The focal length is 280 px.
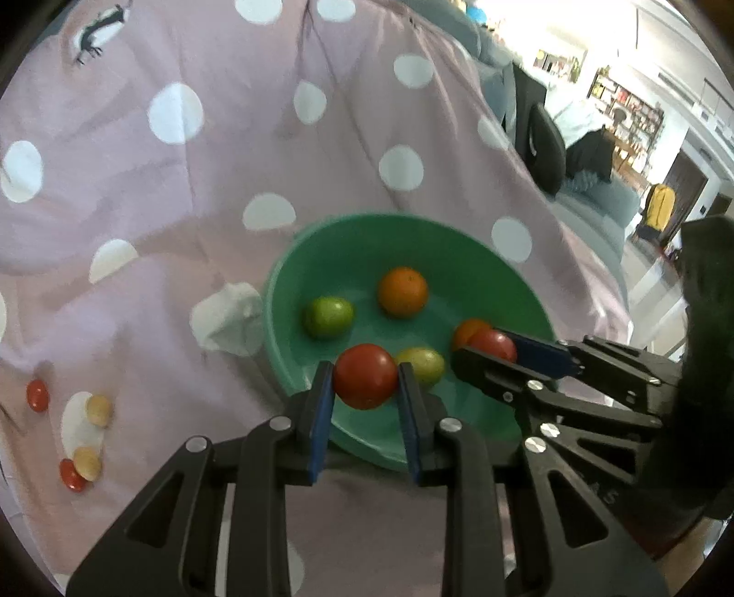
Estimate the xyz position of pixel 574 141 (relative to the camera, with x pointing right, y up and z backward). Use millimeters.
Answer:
(897, 689, -828)

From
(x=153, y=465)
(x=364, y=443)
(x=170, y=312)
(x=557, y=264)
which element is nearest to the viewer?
(x=364, y=443)

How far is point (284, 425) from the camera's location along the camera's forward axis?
7.5 centimetres

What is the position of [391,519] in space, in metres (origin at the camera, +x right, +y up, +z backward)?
(0.014, -0.126, -0.126)

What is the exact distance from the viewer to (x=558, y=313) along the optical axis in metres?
0.320

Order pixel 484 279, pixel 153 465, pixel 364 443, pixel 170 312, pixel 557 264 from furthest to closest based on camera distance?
pixel 557 264 > pixel 484 279 > pixel 170 312 > pixel 153 465 > pixel 364 443

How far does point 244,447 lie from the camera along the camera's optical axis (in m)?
0.065

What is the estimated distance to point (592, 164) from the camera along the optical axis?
843 millimetres

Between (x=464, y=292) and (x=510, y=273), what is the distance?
50 mm

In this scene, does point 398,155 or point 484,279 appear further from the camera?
point 398,155

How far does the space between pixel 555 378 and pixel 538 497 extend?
10.1cm

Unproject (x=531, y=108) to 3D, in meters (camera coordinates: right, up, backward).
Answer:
(0.538, 0.628, -0.644)

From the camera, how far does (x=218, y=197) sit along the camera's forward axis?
11.56 inches

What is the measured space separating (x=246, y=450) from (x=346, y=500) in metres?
0.094

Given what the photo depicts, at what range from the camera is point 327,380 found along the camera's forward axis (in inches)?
4.07

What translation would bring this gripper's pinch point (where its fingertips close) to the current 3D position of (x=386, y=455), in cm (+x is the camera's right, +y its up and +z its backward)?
(0.8, -3.1, 2.4)

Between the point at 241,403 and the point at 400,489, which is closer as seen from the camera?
the point at 400,489

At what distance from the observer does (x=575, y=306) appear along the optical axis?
327 mm

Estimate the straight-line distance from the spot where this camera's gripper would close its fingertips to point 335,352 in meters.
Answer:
0.097

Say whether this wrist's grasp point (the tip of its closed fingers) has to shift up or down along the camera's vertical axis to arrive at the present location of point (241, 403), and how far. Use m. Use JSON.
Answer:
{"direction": "down", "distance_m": 0.032}

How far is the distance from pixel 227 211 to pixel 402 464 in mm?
328

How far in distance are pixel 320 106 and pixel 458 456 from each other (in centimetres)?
43.8

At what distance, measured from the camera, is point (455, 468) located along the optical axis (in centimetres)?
6.0

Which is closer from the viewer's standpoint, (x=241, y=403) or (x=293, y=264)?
(x=241, y=403)

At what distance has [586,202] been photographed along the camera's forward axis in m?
0.847

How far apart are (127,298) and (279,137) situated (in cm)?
27.6

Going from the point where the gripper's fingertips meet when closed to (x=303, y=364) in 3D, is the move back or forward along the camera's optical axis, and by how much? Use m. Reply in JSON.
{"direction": "forward", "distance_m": 0.074}
